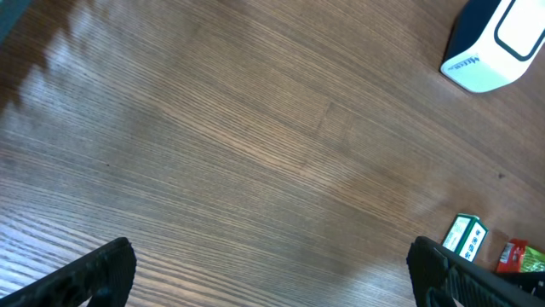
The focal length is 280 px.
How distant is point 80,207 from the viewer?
23.8cm

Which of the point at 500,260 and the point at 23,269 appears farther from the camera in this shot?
the point at 500,260

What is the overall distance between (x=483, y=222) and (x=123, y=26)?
0.52 metres

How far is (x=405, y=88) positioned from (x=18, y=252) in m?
0.44

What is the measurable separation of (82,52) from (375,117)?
0.32 m

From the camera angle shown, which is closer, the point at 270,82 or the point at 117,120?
the point at 117,120

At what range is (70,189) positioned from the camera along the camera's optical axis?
236 mm

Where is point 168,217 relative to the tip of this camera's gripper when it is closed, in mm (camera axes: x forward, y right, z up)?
(166, -99, -26)

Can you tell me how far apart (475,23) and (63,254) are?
0.51 m

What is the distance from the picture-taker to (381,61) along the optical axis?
1.152ft

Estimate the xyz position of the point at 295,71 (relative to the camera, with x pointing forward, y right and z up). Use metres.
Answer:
(0.311, 0.025, 0.093)

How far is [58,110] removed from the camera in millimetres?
235

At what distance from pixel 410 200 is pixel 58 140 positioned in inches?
15.39

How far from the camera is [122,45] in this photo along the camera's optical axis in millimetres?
253

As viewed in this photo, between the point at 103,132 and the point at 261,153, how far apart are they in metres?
0.15

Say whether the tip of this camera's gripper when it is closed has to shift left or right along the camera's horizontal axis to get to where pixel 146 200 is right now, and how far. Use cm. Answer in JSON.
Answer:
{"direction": "left", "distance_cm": 11.7}

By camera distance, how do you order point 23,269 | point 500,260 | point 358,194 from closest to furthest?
point 23,269, point 358,194, point 500,260

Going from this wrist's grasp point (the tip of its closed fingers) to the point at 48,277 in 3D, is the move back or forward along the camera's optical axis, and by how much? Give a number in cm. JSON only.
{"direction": "back", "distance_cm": 2.9}

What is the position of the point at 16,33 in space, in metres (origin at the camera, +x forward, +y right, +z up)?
(0.227, -0.213, 0.100)

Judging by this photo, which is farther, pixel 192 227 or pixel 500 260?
pixel 500 260

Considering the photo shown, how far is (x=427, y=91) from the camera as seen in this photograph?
0.38 meters

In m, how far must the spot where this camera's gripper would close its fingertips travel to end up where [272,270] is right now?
0.22

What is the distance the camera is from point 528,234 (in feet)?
1.44

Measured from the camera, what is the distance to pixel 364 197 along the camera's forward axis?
1.099 feet

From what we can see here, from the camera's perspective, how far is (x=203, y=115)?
0.903 feet

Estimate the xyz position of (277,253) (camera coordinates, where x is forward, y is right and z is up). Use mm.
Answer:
(296, 4, -106)

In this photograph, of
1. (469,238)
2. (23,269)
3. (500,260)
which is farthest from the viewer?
(500,260)
